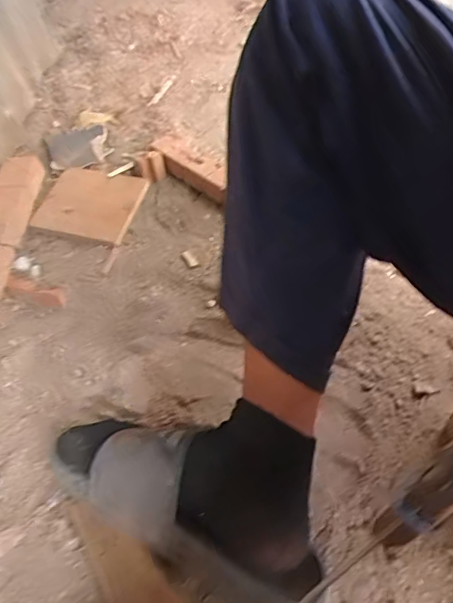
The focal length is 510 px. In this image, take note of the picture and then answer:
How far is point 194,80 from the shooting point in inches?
35.79

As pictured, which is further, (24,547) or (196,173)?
(196,173)

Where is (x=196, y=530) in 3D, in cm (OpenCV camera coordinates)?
(-2.5, 18.6, 42.2)

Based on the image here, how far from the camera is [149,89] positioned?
89.9 centimetres

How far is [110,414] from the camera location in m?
0.570

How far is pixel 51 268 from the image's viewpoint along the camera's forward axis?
68.5cm

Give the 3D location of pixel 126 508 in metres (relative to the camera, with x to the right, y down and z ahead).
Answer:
(-0.083, 0.171, 0.429)

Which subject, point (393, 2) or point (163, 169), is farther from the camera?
point (163, 169)

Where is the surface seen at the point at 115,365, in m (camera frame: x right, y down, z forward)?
(-0.132, 0.076, 0.607)

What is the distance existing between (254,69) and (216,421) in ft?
1.148

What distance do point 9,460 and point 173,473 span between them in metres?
0.215

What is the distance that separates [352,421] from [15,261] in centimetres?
47.9

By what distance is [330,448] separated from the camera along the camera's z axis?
20.47 inches

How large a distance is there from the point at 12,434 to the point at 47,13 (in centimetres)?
91.4

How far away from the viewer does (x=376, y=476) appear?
1.618ft

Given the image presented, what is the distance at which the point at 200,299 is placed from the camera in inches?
25.61

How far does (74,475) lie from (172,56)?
81.0cm

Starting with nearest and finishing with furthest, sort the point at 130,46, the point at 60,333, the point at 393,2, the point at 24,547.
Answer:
the point at 393,2
the point at 24,547
the point at 60,333
the point at 130,46

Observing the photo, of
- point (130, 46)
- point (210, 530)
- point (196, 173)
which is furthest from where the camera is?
point (130, 46)

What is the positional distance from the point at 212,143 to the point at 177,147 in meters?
0.066

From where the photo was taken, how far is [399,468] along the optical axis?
19.46 inches

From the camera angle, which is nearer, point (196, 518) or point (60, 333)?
point (196, 518)

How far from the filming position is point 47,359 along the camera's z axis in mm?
609
